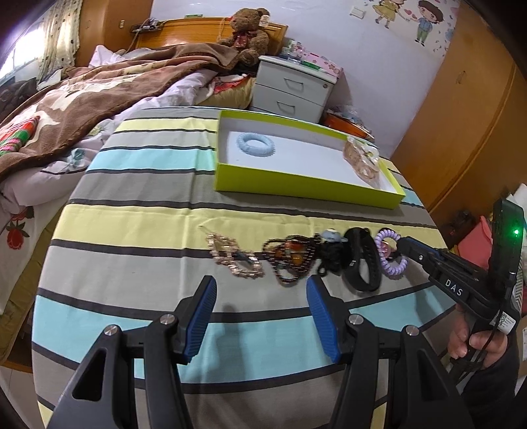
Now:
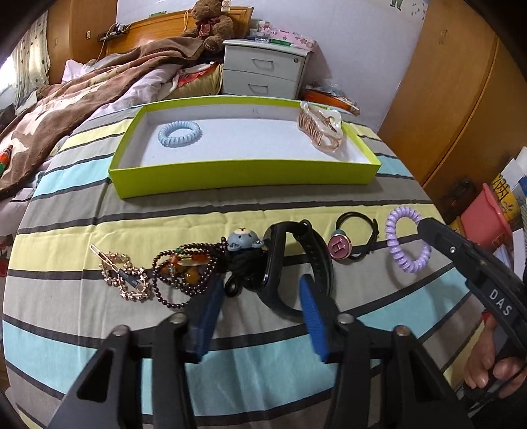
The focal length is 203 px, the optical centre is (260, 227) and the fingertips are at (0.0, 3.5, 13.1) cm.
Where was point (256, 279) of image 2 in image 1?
[341, 264]
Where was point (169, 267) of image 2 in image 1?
[283, 251]
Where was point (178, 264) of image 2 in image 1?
[289, 249]
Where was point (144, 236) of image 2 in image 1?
[247, 225]
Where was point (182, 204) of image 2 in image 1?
[274, 205]
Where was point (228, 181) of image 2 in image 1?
[305, 193]
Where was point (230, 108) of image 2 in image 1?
[293, 130]
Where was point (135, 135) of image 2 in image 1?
[220, 136]
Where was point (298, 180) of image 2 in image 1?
[352, 200]
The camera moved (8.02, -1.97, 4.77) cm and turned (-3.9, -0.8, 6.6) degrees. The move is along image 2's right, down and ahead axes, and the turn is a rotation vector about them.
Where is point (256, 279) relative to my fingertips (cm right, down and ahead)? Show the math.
In image 1: (341, 264)
Lens distortion: too large to triangulate
Estimated depth ≈ 12.3 cm
Right of the camera = (x - centre x) × depth / focal length = (256 - 260) × 12.3 / 203 = -0.2 cm
Down from the camera = (y - centre y) × depth / focal length = (279 - 227) × 12.3 / 203 = 3.2 cm
Offset = (right, down, depth) - fingertips = (-0.2, 3.2, 12.3) - (0.0, 3.5, 13.1) = (-0.2, -0.3, -0.8) cm
Is that point where the fingertips would close? yes
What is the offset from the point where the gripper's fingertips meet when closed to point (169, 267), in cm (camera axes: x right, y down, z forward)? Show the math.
In image 1: (283, 251)
Lens distortion: too large to triangulate
Estimated depth ≈ 11.9 cm
Right of the camera ≈ -5.8 cm
Down from the camera ≈ 2.6 cm
Offset = (right, down, depth) - fingertips = (-5.8, 2.6, 11.9) - (0.0, 3.5, 13.1) = (-5.8, -0.9, -1.2) cm
Is that point where the fingertips would close? no
